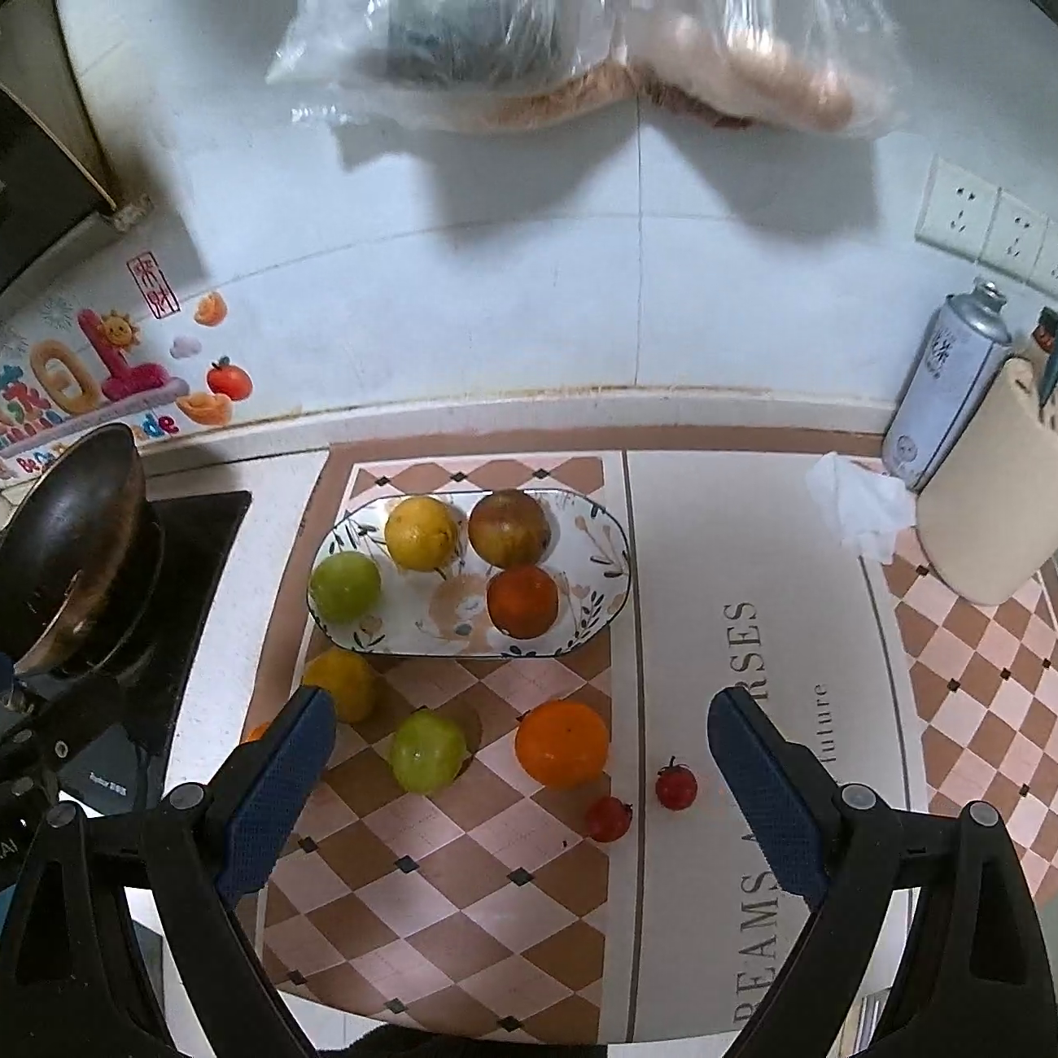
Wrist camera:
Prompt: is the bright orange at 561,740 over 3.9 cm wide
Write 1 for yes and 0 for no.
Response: 1

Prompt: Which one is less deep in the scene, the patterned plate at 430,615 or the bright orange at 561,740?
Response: The bright orange

